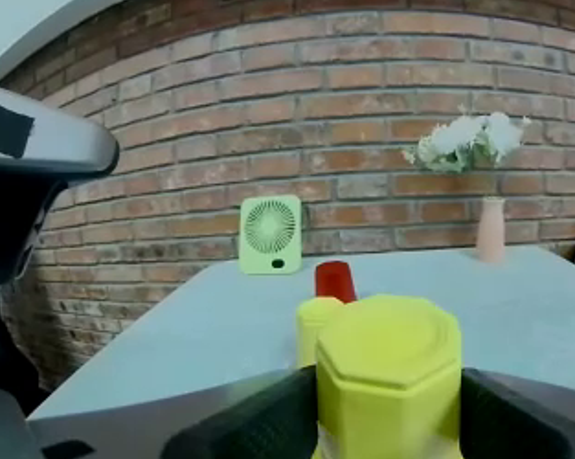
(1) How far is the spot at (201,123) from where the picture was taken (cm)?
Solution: About 64.1 centimetres.
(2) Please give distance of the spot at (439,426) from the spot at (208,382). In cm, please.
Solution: Around 28.2 centimetres.
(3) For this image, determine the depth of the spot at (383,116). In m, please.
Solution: I'd estimate 0.524 metres.
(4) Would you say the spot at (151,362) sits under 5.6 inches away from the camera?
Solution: no
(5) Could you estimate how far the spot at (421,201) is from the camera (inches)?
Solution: It's roughly 21.1 inches from the lens.
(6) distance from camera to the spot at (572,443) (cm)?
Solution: Depth: 2.7 centimetres.
